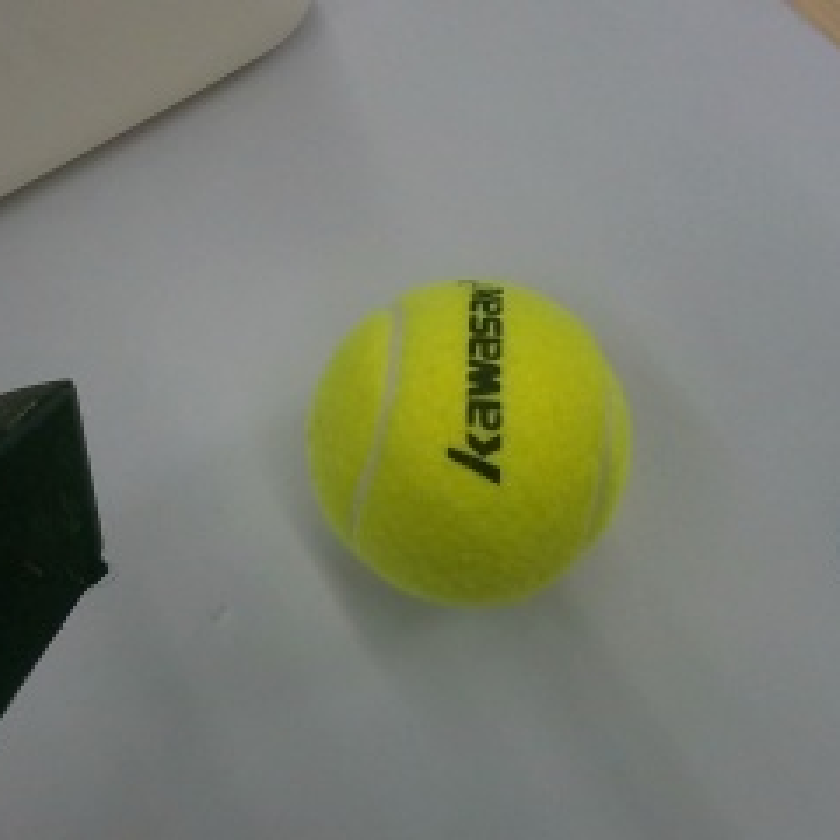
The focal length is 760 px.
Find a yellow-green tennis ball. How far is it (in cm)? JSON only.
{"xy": [470, 432], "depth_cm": 13.2}
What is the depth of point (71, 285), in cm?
21.5
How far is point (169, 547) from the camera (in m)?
0.189
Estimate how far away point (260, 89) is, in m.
0.239
